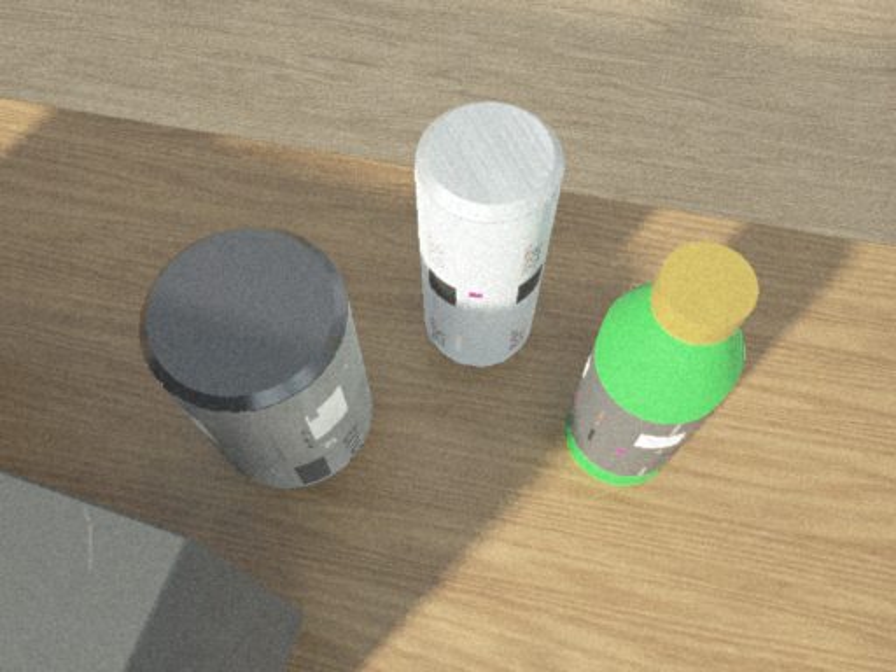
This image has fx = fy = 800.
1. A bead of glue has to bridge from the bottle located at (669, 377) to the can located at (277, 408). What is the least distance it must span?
9.1 cm
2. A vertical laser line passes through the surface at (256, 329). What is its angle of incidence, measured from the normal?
0 degrees
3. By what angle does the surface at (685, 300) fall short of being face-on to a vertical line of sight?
0 degrees
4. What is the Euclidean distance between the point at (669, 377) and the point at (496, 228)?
7.7 cm
